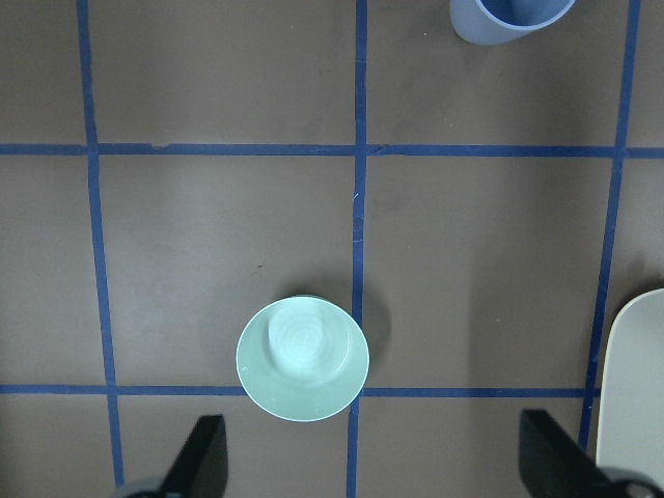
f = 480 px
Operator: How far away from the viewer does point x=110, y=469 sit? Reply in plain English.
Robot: In camera coordinates, point x=110, y=469 has a depth of 0.502m.
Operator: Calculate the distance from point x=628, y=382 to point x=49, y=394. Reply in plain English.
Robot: A string stretched from point x=628, y=382 to point x=49, y=394 would measure 0.582m.
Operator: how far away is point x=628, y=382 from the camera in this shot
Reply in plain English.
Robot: Point x=628, y=382 has a depth from the camera of 0.480m.
